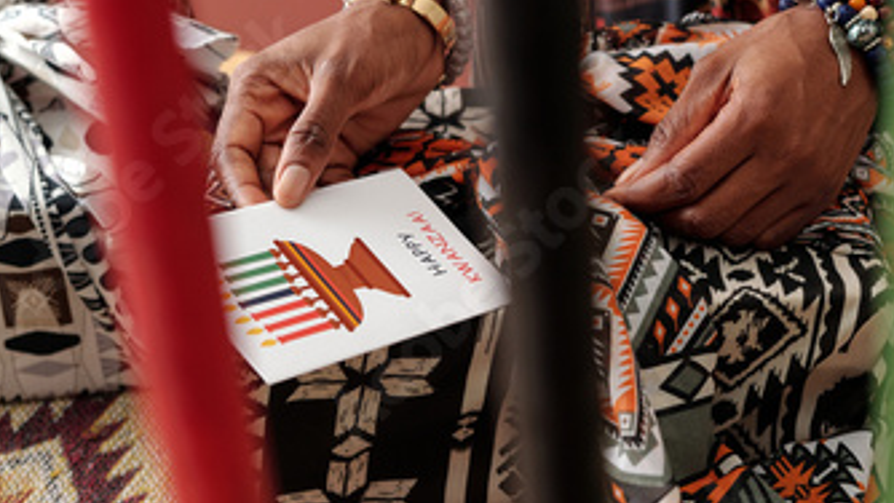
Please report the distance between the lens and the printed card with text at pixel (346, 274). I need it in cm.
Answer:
94.0
